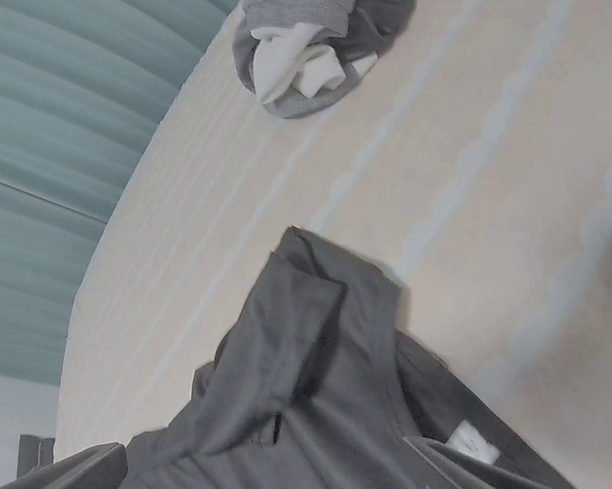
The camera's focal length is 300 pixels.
The spot at pixel (450, 206) appears at a camera distance of 16.5 centimetres.
The camera depth at the spot at pixel (202, 185) is 42.0 centimetres.
The estimated distance from the spot at pixel (210, 318) to the spot at pixel (76, 302) is 131.4 centimetres.
The distance between the lens and the spot at pixel (210, 318) is 27.5 centimetres.
From where the picture was taken, the spot at pixel (282, 115) is about 31.0 centimetres away.
The distance from the spot at pixel (49, 424) to the spot at pixel (202, 185) is 254.1 centimetres.
